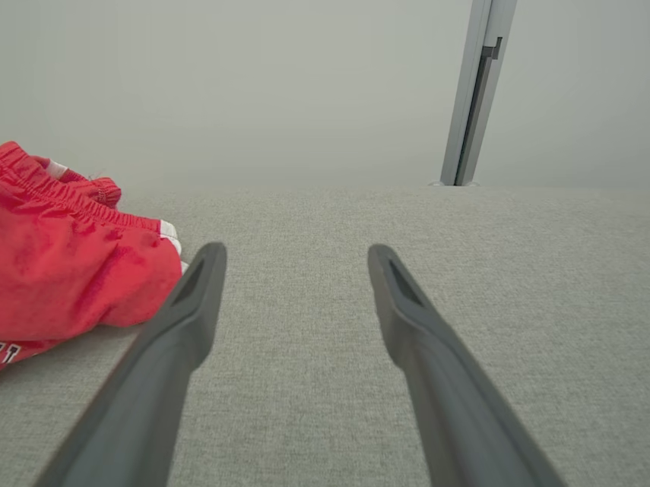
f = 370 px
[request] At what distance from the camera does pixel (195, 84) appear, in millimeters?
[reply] 657 millimeters.
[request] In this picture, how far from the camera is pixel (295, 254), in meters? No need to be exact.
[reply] 0.31 meters.
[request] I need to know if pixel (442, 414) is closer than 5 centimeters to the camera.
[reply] No.
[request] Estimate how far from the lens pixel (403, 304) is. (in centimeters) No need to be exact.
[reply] 8 centimeters.
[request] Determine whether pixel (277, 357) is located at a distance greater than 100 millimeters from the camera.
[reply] Yes.
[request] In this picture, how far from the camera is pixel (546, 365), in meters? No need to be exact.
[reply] 0.22 meters.
